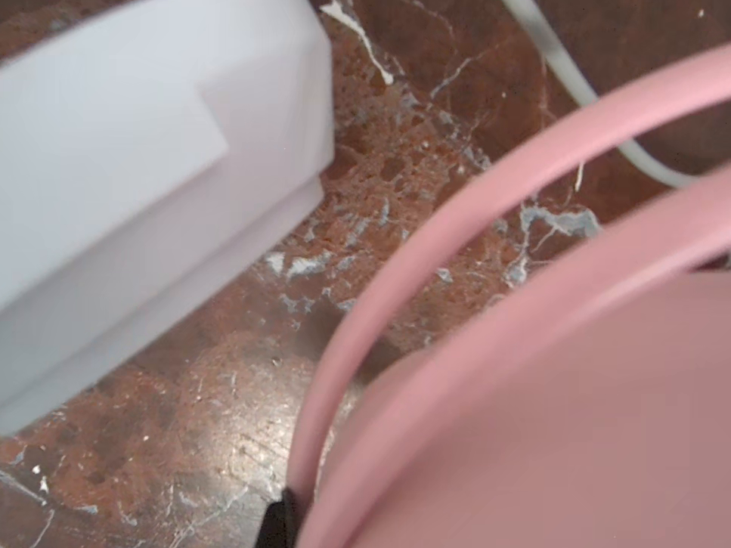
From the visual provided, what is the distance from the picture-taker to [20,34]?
4.90 inches

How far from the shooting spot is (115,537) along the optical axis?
0.166 m

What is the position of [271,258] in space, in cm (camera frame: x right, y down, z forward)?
(-2.9, -0.5, 15.0)

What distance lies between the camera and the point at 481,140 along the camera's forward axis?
15.1 centimetres

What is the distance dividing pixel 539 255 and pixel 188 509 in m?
0.136

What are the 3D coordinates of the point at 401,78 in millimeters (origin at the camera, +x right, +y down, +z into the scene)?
(9, -52, 143)

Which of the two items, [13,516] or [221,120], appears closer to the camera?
[221,120]

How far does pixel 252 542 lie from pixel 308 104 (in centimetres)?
15.1

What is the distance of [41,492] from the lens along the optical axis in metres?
0.159

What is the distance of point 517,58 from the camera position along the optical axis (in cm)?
14.6

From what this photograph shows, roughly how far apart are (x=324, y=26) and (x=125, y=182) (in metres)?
0.103

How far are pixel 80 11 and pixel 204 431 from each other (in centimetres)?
12.2

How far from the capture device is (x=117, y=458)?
0.159 meters

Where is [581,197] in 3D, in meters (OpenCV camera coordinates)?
(0.063, -0.022, 0.160)

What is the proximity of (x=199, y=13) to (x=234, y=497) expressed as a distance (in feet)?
0.497

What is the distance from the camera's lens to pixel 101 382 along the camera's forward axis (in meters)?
0.152

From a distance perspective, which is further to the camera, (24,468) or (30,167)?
(24,468)

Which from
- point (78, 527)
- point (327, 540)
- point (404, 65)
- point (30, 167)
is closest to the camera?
point (30, 167)

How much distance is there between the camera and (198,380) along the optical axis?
157 millimetres

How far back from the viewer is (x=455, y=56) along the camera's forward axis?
0.144 metres

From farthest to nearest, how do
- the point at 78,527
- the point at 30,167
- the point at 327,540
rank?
the point at 78,527 > the point at 327,540 > the point at 30,167

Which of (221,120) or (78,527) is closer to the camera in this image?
(221,120)

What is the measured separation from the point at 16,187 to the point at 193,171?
0.018 m
